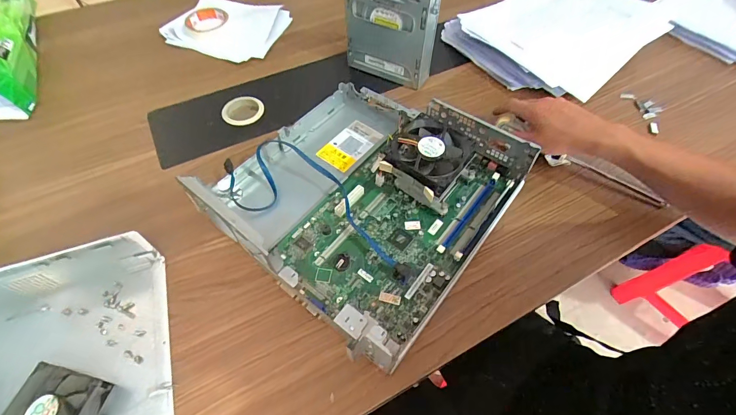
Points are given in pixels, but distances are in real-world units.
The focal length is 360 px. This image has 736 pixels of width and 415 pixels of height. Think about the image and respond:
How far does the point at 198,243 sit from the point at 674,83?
894 millimetres

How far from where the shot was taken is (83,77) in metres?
0.629

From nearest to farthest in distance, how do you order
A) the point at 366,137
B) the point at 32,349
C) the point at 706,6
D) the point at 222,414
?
the point at 222,414, the point at 32,349, the point at 366,137, the point at 706,6

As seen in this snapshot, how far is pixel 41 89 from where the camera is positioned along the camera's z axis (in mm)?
605

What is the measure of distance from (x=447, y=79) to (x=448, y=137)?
0.255m

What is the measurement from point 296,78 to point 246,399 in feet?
1.795

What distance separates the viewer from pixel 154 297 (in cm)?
42.5

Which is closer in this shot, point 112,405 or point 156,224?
point 112,405

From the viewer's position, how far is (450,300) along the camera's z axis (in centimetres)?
42.5

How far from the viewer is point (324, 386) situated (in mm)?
373

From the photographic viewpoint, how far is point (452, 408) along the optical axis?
47.1 centimetres

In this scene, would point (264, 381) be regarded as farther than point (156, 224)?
No

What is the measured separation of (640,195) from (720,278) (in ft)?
2.596

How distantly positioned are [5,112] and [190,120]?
29.5 centimetres

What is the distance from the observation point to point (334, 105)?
1.983ft

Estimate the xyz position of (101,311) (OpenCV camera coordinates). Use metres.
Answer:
(-0.310, 0.120, 0.415)

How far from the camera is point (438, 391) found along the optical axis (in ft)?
1.604

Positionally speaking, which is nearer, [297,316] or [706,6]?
[297,316]

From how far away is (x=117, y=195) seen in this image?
513 millimetres

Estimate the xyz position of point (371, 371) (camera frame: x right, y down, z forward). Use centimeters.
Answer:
(0.3, 17.5, 38.1)

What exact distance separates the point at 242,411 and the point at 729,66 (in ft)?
3.396

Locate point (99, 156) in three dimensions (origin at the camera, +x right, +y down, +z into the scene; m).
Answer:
(-0.414, -0.078, 0.550)

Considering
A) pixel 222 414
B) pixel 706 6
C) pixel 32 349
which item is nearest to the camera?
pixel 222 414
